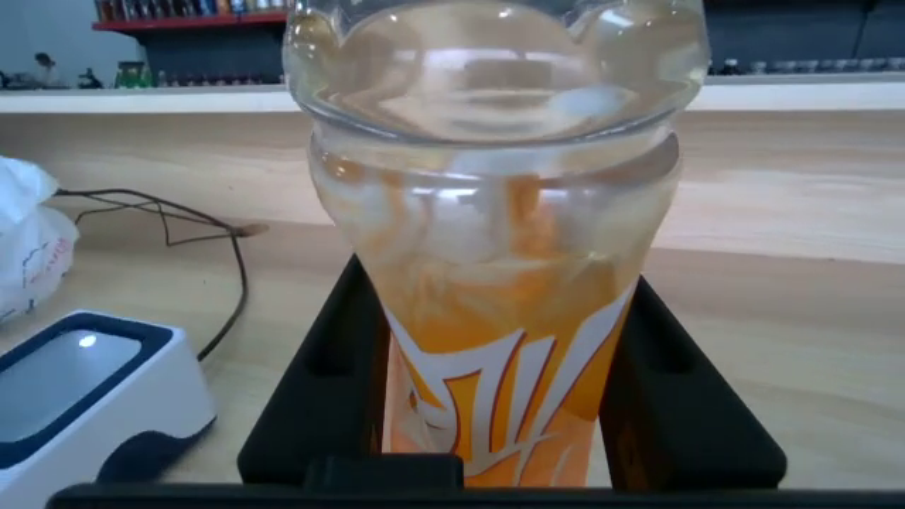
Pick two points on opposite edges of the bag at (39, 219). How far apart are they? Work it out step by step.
Physical size ≈ 13.6 cm
Opposite edges: (39, 168), (39, 303)
Size in the image = 303 - 168 = 135 px
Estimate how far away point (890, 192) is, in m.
0.429
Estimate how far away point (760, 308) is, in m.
0.395
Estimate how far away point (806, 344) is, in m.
0.353
